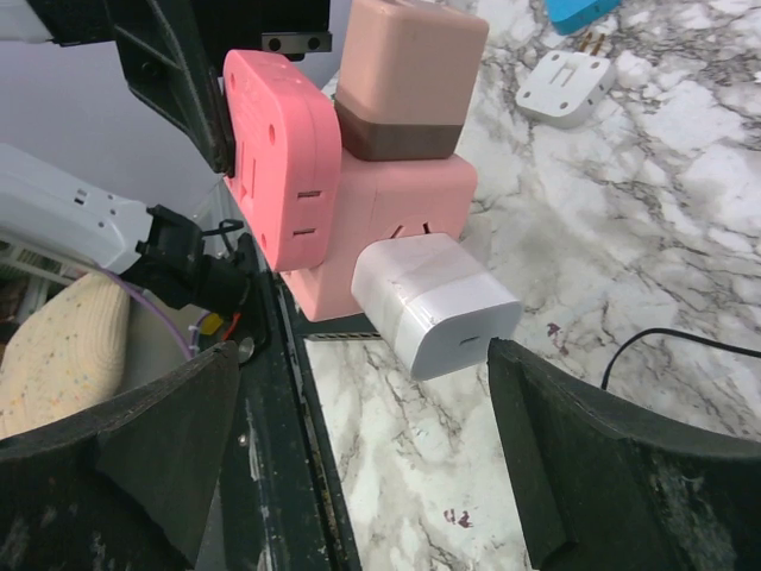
Input: My fingers vs the pink block located at column 283, row 184: how far apart, left to right?
[A] left by 2.1 cm
[B] right by 2.1 cm
Output: A
Input: Along the gripper's pointing direction, would the pink block located at column 283, row 184 lie beyond a 4 cm advance?
[A] Yes
[B] No
Output: B
Input: side-to-side offset of the white adapter located at column 436, row 306 from fingertips
[A] right by 2.1 cm
[B] left by 2.1 cm
Output: A
